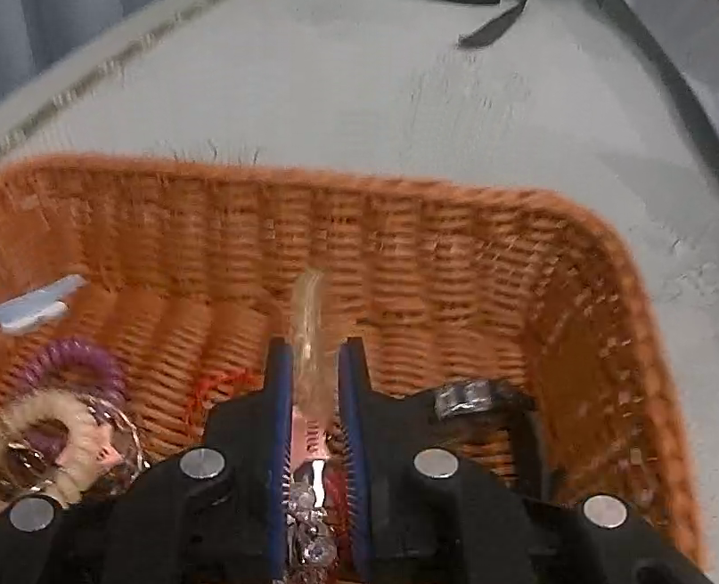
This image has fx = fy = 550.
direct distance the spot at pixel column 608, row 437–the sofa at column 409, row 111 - 31.9 cm
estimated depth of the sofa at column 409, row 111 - 41.6 cm
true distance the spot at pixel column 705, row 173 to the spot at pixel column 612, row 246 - 29.0 cm
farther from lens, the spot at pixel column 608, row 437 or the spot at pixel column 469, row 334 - the spot at pixel column 469, row 334
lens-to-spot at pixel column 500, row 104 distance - 43.6 cm
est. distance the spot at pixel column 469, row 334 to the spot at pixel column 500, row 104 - 27.8 cm
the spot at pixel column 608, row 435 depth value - 16.4 cm
